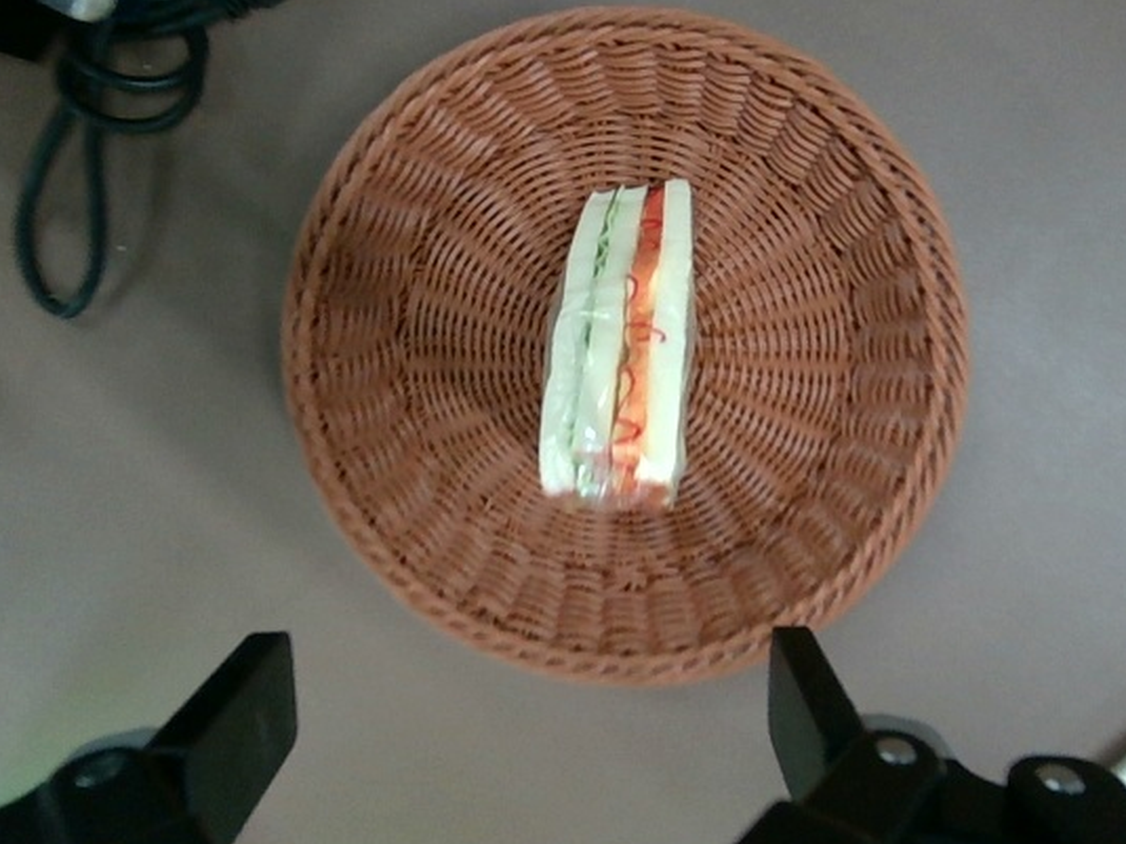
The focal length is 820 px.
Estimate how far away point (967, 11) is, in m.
0.366
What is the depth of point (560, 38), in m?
0.330
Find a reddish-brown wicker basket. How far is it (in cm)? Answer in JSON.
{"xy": [830, 367], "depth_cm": 38.1}
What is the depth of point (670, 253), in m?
0.328
